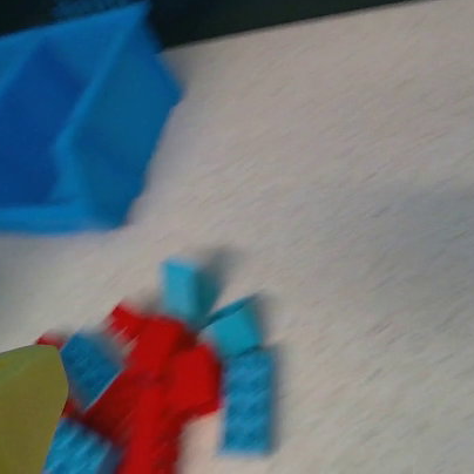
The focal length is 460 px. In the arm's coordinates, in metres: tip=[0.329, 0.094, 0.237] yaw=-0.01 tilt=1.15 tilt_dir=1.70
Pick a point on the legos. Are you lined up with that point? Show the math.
Legos: at (158, 380)
Where the gripper would land, going straight down: below the image
Offset right in the image ≈ -0.162 m
Offset up in the image ≈ 0.070 m
Image right, in the arm's axes = (cos(yaw), sin(yaw)) = (cos(-0.01), sin(-0.01)) = (1.000, -0.010)
Image up, in the arm's axes = (-sin(yaw), cos(yaw)) = (0.010, 1.000)
Move = offset right × image right + offset up × image up = -0.162 × (1.000, -0.010) + 0.070 × (0.010, 1.000) = (-0.161, 0.072) m
Target = tip + move = (0.329, 0.094) + (-0.161, 0.072) = (0.168, 0.166) m
Distance to move = √((-0.161)² + 0.072²) = 0.176 m
Lined up (within 0.02 m)? 0.176 ≥ 0.02, so no
